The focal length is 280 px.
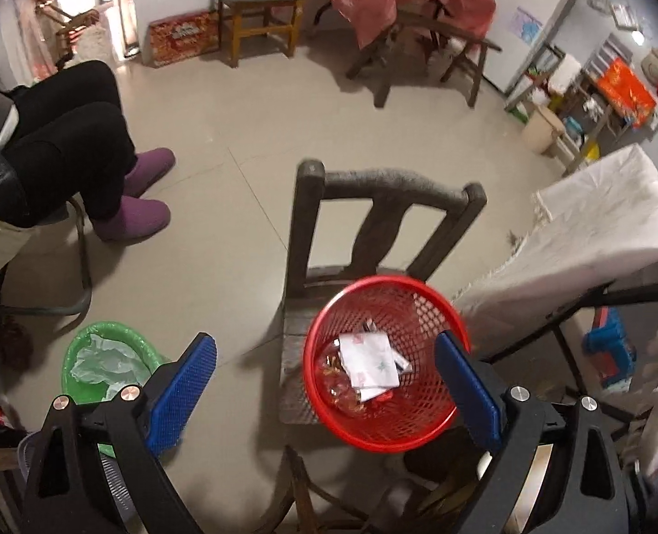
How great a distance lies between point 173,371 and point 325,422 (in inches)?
8.42

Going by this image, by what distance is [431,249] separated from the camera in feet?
1.37

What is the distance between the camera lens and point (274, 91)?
108.0 centimetres

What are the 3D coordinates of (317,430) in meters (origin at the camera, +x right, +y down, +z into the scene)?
(-0.027, 0.403, 0.609)

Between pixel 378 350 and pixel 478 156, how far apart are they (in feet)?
4.07

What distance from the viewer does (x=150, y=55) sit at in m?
1.03

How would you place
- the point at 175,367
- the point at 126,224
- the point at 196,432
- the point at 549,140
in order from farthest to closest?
1. the point at 549,140
2. the point at 126,224
3. the point at 196,432
4. the point at 175,367

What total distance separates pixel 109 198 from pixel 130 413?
67.9 centimetres

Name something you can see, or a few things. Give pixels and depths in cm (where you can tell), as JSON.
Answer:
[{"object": "white cloth", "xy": [599, 229]}, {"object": "red mesh basket", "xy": [417, 425]}, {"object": "person", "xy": [75, 138]}, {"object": "folded white tissue", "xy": [368, 362], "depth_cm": 37.7}, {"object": "green bin", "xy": [97, 360], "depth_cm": 36.9}, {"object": "dark wooden chair", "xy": [389, 193], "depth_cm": 31.3}]

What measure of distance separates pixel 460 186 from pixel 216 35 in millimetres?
1562

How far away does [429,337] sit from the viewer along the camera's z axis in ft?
1.21

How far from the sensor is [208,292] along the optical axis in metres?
0.69

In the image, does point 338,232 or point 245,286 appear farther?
point 338,232

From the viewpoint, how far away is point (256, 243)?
769 millimetres

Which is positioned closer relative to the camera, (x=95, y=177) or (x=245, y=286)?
(x=95, y=177)

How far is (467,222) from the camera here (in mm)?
348

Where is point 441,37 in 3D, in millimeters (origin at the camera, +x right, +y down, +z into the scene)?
(801, -1600, 1353)

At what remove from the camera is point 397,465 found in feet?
1.97
